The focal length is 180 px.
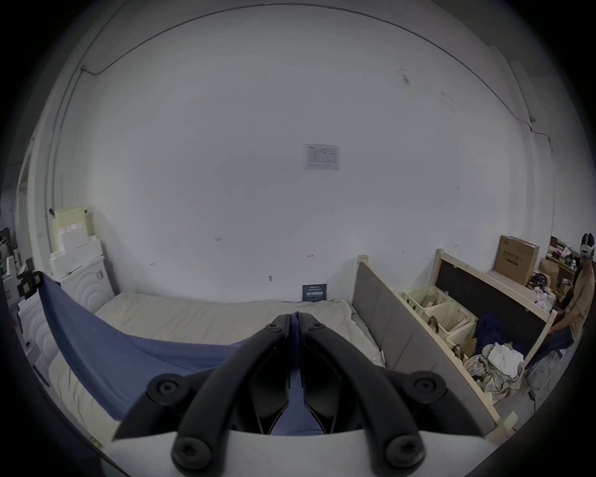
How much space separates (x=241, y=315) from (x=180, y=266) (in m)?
0.589

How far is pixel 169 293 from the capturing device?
1162 millimetres

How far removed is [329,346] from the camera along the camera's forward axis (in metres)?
0.068

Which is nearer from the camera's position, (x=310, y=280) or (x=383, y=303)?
(x=383, y=303)

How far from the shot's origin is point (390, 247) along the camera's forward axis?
1.195 m

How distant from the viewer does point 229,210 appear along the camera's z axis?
1.055 metres

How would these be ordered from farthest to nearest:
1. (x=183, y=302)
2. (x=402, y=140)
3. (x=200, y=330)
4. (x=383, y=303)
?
(x=183, y=302) > (x=402, y=140) > (x=200, y=330) > (x=383, y=303)

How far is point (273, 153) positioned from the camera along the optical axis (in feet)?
3.246

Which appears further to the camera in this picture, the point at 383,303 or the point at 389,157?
the point at 389,157

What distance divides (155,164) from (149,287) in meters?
1.011

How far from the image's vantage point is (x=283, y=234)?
1.118 m

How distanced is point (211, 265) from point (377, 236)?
3.893 feet

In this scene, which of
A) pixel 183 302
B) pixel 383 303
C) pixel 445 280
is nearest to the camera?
pixel 383 303

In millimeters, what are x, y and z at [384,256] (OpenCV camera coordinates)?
(640, 132, 1209)

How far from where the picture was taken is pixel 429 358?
37.5cm

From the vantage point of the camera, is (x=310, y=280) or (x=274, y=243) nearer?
(x=274, y=243)

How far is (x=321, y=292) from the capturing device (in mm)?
1240

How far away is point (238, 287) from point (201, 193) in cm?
69.0

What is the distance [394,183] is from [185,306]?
1722 mm

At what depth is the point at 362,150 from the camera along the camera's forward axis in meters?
1.012

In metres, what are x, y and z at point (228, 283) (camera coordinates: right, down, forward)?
(-0.496, 0.314, 1.172)

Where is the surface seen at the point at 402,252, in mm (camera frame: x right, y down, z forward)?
(804, 104, 1215)

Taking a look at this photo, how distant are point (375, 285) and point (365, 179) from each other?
668mm
